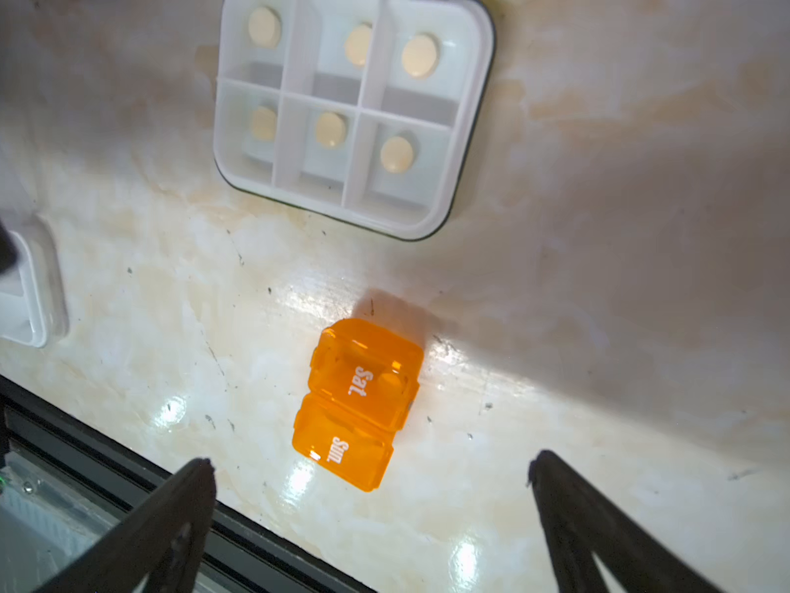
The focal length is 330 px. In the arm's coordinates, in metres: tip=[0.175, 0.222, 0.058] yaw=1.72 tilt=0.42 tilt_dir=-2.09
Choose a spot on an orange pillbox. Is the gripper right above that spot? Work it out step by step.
Orange pillbox: pixel (356, 405)
Where the gripper would land: (405, 416)
Gap right in the picture: about -0.019 m
Gap up in the picture: about 0.002 m
Picture right, in the arm's axes = (cos(yaw), sin(yaw)) = (cos(1.72), sin(1.72)) = (-0.149, 0.989)
Picture up, in the arm's axes = (-sin(yaw), cos(yaw)) = (-0.989, -0.149)
Move = gap right * picture right + gap up * picture up = -0.019 * (-0.149, 0.989) + 0.002 * (-0.989, -0.149) = (0.001, -0.019) m
New position = tip + move = (0.175, 0.222) + (0.001, -0.019) = (0.176, 0.203) m
Length of the move = sqrt(0.001^2 + (-0.019)^2) = 0.019 m
Lined up (within 0.02 m)? 0.019 < 0.02, so yes
